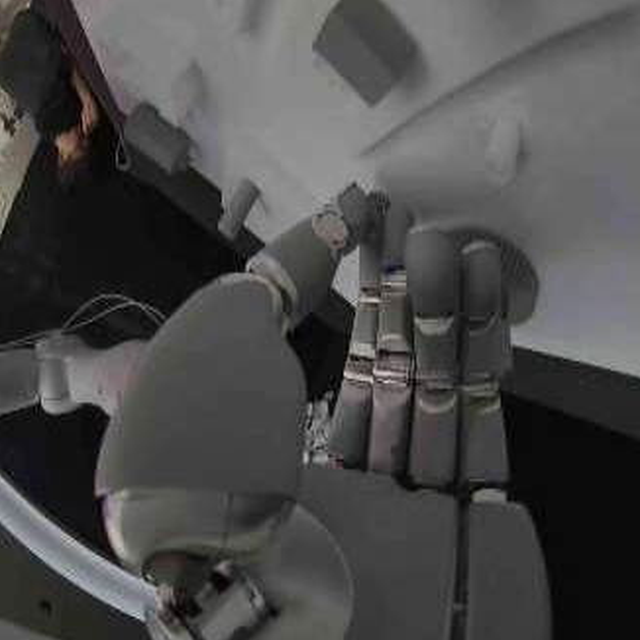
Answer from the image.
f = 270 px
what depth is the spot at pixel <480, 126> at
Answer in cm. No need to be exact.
Around 7cm

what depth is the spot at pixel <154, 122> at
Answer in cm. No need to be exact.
Around 17cm

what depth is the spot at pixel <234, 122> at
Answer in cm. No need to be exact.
Around 15cm

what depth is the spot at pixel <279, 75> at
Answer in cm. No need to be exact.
Around 10cm

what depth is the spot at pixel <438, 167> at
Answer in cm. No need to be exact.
Around 9cm

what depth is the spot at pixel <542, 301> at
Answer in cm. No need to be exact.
Around 11cm

